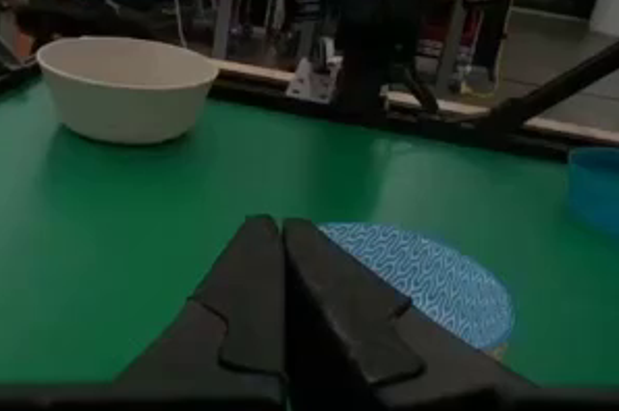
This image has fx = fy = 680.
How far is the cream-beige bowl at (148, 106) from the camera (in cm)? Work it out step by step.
Real size ≈ 14.5 cm
Edge pixels: (50, 91), (208, 91)
Size in the image = 208 - 50 = 158 px
Distance from the camera = focal length × real size / size in the image = 680 × 14.5 / 158 = 62.4 cm
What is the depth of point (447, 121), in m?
0.751
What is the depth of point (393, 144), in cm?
72.0
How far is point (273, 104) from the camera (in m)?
0.780
